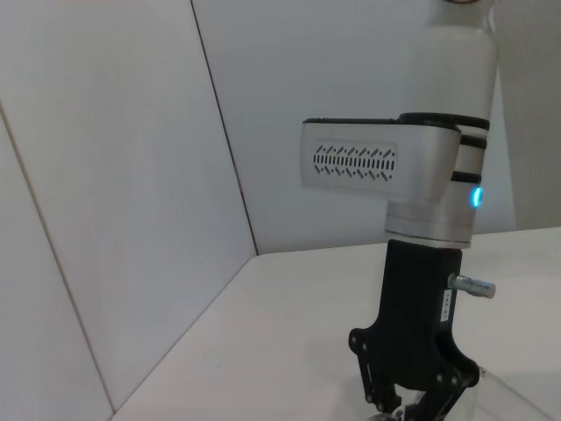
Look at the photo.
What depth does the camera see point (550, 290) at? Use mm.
569
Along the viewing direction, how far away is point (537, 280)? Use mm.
594
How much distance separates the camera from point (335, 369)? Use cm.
52.1
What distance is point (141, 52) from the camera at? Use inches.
24.5
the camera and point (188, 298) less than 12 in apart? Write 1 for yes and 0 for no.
0
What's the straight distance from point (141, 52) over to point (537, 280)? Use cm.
51.6
